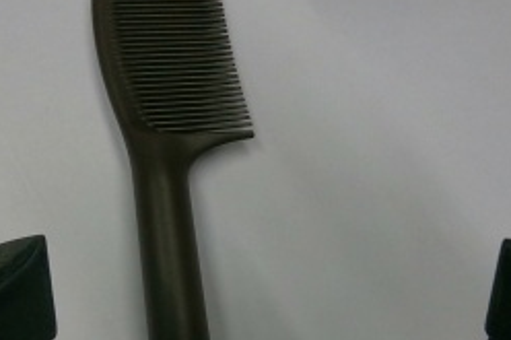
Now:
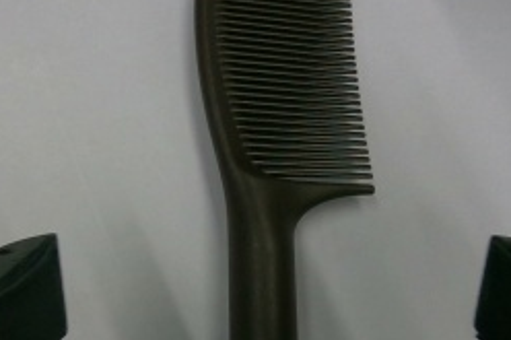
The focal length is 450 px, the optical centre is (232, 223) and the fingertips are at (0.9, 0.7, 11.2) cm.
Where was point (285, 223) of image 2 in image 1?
[179, 171]
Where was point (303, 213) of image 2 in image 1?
[194, 160]
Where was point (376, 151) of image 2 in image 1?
[255, 103]
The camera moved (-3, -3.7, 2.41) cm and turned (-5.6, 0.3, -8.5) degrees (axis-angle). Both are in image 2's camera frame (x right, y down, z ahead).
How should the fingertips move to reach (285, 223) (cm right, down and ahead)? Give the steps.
Match in image 1: (179, 171)
Lens distortion: small
Corrected for the turn = (179, 171) rotated by (5.6, -0.3, 8.5) degrees = (187, 118)
Shift in y = 118 - 223 = -105 px
Pixels from centre = 118 - 223 = -105 px
Depth = (focal length · move down - pixels from centre · move ahead) / shift = (450 · (-3.7) - (-105) · 2.41) / (-105) = (-1665 - (-253.05)) / (-105) = -1411.95 / (-105) = 13.4 cm
Right of the camera = (x - centre x) · depth / focal length = (285 - 232) · 13.4 / 450 = 1.6 cm
Down from the camera = (y - centre y) · depth / focal length = (223 - 223) · 13.4 / 450 = 0.0 cm
From the fingertips = (right, down, depth) - fingertips = (1.6, 0.0, 13.4) - (0.9, 0.7, 11.2) = (0.7, -0.7, 2.2) cm
Between the fingers? no
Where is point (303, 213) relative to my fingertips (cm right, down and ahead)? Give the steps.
Match in image 1: (194, 160)
Lens distortion: small
Corrected for the turn = (194, 160) rotated by (5.6, -0.3, 8.5) degrees = (204, 109)
Shift in y = 109 - 213 = -104 px
Pixels from centre = 109 - 223 = -114 px
Depth = (focal length · move down - pixels from centre · move ahead) / shift = (450 · (-3.7) - (-114) · 2.41) / (-104) = (-1665 - (-274.74)) / (-104) = -1390.26 / (-104) = 13.4 cm
Right of the camera = (x - centre x) · depth / focal length = (303 - 232) · 13.4 / 450 = 2.1 cm
Down from the camera = (y - centre y) · depth / focal length = (213 - 223) · 13.4 / 450 = -0.3 cm
From the fingertips = (right, down, depth) - fingertips = (2.1, -0.3, 13.4) - (0.9, 0.7, 11.2) = (1.2, -1.0, 2.2) cm
Between the fingers? no
